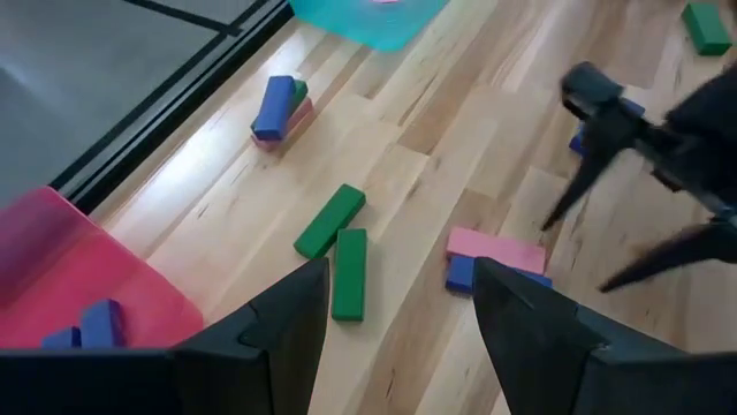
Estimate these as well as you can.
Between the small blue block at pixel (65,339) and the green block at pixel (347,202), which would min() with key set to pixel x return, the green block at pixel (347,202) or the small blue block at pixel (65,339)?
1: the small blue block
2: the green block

1

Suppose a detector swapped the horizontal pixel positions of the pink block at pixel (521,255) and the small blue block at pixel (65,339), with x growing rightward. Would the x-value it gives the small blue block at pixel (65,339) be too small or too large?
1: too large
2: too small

1

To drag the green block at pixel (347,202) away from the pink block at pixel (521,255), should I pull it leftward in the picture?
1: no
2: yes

2

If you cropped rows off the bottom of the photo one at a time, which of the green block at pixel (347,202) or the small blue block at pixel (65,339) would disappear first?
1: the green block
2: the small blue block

2

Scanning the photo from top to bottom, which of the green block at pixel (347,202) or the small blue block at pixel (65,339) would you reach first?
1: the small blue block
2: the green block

2

